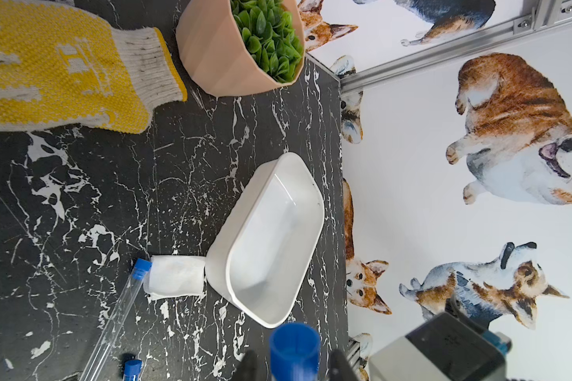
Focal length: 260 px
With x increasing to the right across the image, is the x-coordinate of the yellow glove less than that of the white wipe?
yes
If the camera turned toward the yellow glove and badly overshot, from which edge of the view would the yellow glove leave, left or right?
right
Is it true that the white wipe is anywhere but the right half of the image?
yes
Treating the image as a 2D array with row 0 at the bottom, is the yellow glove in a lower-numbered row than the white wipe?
no
